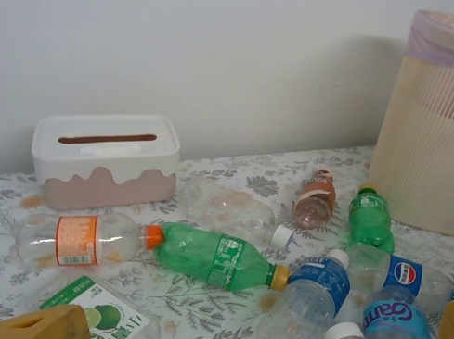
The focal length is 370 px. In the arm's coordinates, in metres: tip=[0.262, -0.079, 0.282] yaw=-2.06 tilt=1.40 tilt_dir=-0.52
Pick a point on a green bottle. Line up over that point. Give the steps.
Green bottle: pixel (214, 255)
Spot straight below the gripper: below the picture
Offset right in the picture ≈ -0.016 m
Offset up in the picture ≈ 0.240 m
Picture right, in the arm's axes = (cos(yaw), sin(yaw)) = (cos(-2.06), sin(-2.06)) = (-0.470, -0.883)
Picture up, in the arm's axes = (-sin(yaw), cos(yaw)) = (0.883, -0.470)
Move = offset right × picture right + offset up × picture up = -0.016 × (-0.470, -0.883) + 0.240 × (0.883, -0.470) = (0.219, -0.099) m
Goal = tip + move = (0.262, -0.079) + (0.219, -0.099) = (0.481, -0.178) m
Distance to move = √(0.219² + (-0.099)²) = 0.240 m
Already lined up (within 0.02 m)? 0.240 ≥ 0.02, so no
